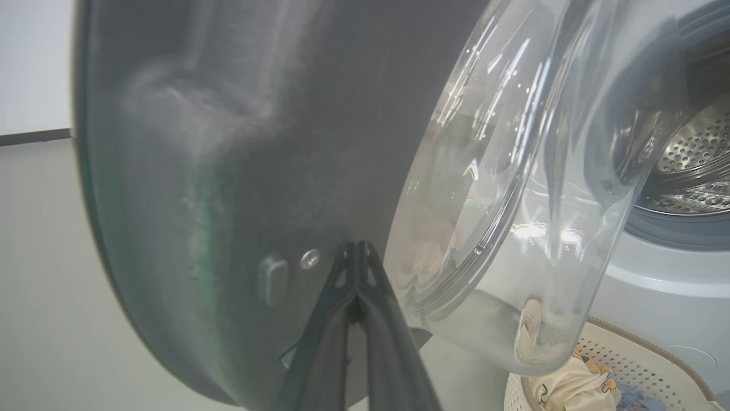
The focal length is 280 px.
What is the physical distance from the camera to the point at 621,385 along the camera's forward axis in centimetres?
50.5

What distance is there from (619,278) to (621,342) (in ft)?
0.416

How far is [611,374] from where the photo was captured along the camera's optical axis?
43.9 cm

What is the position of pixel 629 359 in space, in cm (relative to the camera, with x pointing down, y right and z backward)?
(25.4, 48.1, -49.4)

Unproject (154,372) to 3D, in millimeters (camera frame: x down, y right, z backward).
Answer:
(280, -389, -503)

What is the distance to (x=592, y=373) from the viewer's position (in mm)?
448

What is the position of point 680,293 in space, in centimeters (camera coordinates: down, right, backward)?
(11.8, 51.1, -43.5)

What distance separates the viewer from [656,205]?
16.47 inches

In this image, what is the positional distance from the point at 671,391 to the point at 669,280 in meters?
0.196

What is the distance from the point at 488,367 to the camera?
22.38 inches

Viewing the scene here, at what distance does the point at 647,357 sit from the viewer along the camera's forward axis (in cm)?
47.5

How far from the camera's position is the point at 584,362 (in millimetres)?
486

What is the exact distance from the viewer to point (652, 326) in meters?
0.487

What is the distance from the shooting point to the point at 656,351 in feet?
1.522
